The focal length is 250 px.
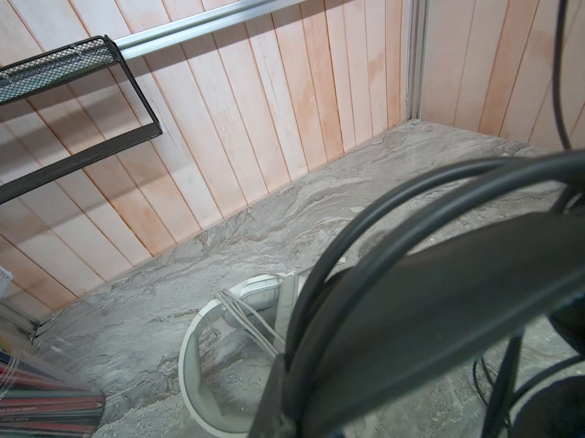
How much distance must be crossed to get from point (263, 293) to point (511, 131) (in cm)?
74.8

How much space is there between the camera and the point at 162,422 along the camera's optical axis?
330 millimetres

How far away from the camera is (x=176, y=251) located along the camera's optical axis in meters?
0.60

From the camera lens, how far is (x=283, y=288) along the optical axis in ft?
1.03

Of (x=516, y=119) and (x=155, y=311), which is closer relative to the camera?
(x=155, y=311)

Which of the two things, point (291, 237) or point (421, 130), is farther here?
point (421, 130)

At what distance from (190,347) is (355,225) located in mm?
326

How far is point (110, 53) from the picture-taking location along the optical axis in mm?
358

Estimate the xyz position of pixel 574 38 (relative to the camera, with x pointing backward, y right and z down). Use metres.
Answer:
(-0.494, 0.558, -0.334)

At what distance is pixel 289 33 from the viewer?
0.59m

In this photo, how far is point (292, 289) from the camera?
12.09 inches

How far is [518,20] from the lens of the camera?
0.55 m

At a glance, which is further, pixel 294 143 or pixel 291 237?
pixel 294 143

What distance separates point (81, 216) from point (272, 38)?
56.4 centimetres

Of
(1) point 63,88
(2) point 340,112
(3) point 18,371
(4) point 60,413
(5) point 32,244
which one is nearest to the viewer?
(3) point 18,371

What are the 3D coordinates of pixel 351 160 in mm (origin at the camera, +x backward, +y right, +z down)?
(-715, 171, -157)

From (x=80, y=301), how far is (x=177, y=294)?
0.26 metres

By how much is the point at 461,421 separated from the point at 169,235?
2.141ft

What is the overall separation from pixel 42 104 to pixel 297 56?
0.52m

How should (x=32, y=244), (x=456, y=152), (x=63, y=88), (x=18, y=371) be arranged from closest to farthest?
(x=18, y=371)
(x=63, y=88)
(x=32, y=244)
(x=456, y=152)

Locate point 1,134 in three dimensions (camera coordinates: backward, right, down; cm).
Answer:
(-43.6, -50.8, -13.8)

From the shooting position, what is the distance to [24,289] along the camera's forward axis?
539 millimetres

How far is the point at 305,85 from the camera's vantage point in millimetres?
657
